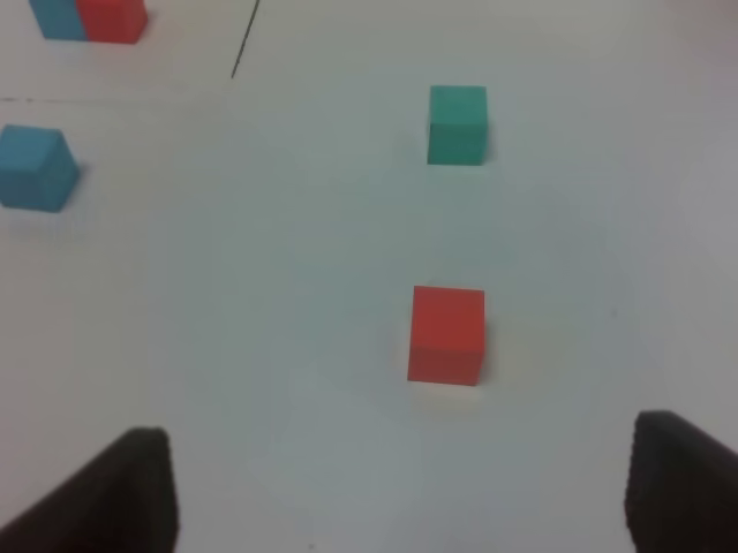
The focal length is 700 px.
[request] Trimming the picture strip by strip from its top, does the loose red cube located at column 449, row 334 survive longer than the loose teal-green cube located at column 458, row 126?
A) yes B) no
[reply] A)
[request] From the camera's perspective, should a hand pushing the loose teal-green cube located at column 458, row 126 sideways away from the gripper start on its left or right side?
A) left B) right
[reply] A)
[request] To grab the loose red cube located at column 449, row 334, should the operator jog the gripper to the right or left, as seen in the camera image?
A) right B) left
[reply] A)
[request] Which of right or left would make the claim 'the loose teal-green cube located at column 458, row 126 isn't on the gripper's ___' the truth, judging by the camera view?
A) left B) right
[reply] A)
